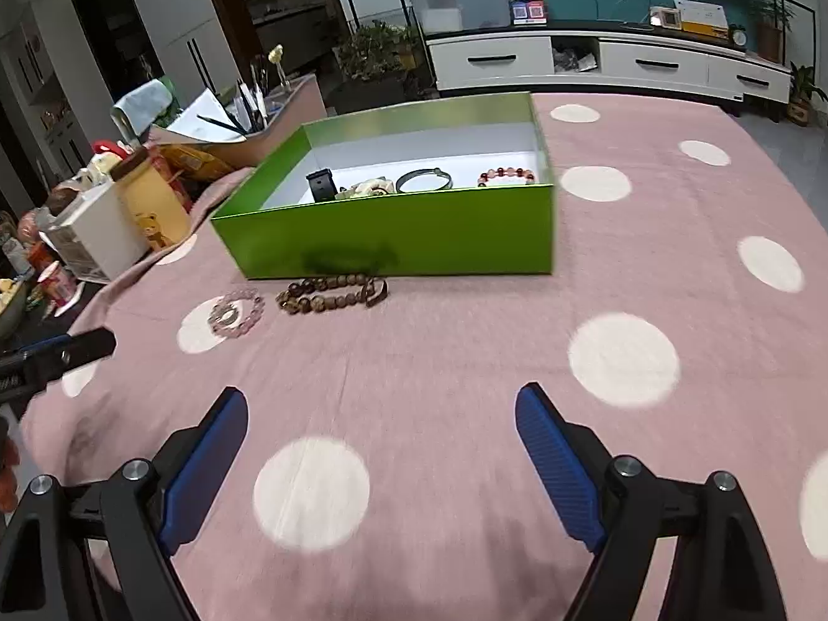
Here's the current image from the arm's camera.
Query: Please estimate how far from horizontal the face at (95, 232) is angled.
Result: Approximately 90°
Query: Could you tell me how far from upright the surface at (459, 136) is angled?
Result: Approximately 1°
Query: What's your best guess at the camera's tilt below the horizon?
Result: Approximately 46°
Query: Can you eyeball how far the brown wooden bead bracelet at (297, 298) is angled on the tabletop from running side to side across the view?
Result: Approximately 3°
